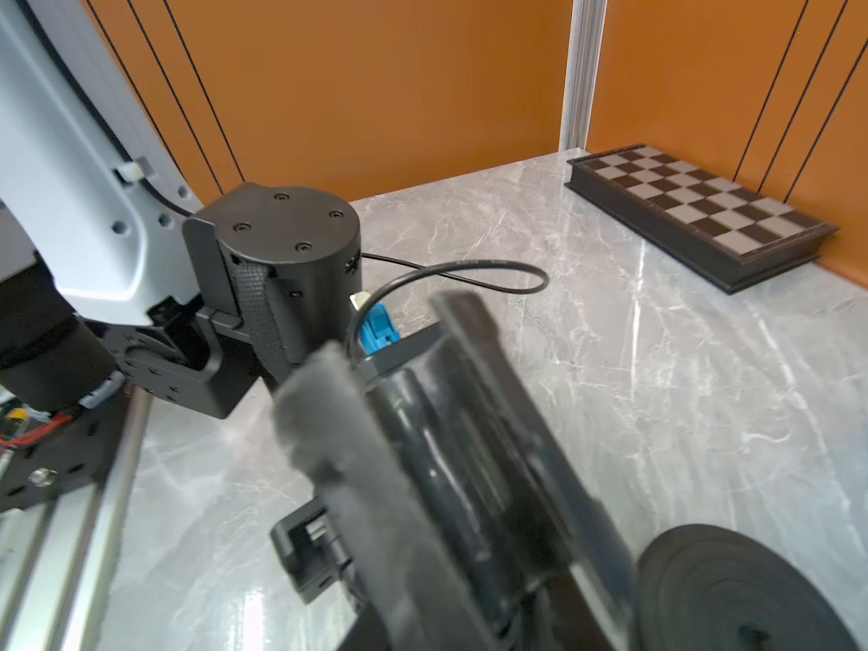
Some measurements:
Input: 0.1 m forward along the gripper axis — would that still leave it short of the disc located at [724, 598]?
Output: no
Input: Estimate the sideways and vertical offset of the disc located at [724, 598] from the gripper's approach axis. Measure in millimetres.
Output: 130 mm to the right; 121 mm down
